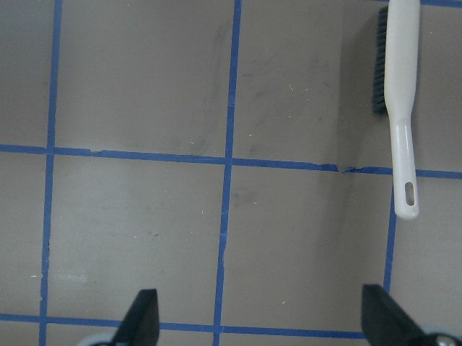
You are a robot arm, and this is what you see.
Question: Estimate the brush handle located at [405, 184]'s real width, not how big it looks in the image. Answer in millimetres. Use a full sentence.
Answer: To grasp the brush handle located at [405, 184], the gripper must open about 24 millimetres.

Question: please estimate depth for the brush handle located at [405, 184]
Answer in millimetres. Use a full sentence.
Answer: In this image, the depth of the brush handle located at [405, 184] is roughly 394 millimetres.

Question: Before I go further, how long is the brush handle located at [405, 184]? Answer in millimetres. Use a full sentence.
Answer: The span of the brush handle located at [405, 184] along its longest direction is 125 millimetres.

